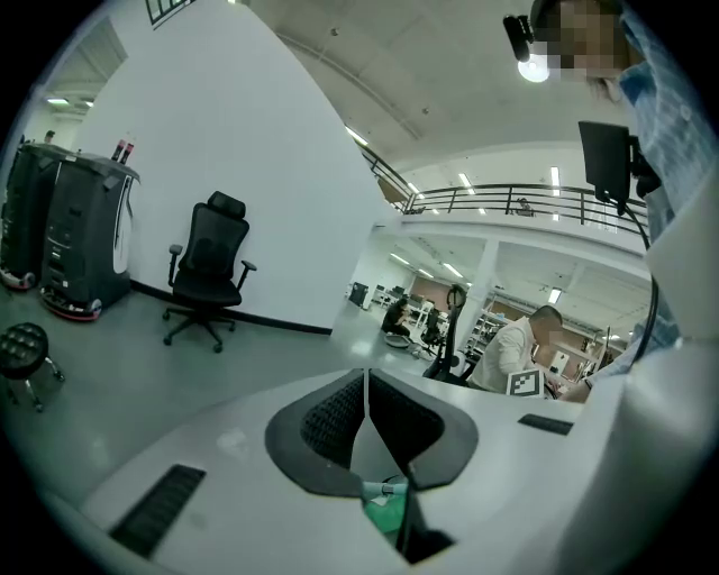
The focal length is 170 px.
[request] Depth estimate for the office chair at <208, 271>, please. (in metres)
[reply] about 1.13 m
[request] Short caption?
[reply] Gripper's fisheye view of an open workspace
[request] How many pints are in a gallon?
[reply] There are 8 pints in a gallon.
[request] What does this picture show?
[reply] A fisheye view over dark gripper jaws shows a bright indoor workspace with office chairs, large dark machines and several people.
[request] please estimate depth for the spot at <419, 373>
(in metres)
[reply] about 2.06 m
[request] Estimate how far from the lens the spot at <266, 362> is. (in metres)
[reply] about 1.18 m
[request] Looking at this photo, what's the depth of the spot at <453, 218>? (in metres)
[reply] about 2.89 m
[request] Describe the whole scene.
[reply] A wide fisheye camera looks past a pair of dark gripper jaws into a large, bright room with white walls and a railed upper level. A black office chair stands by the wall near some tall dark machines and a round black stool. On the right are a person in a blue checked shirt and a man in a white shirt, with more people and desks farther back.
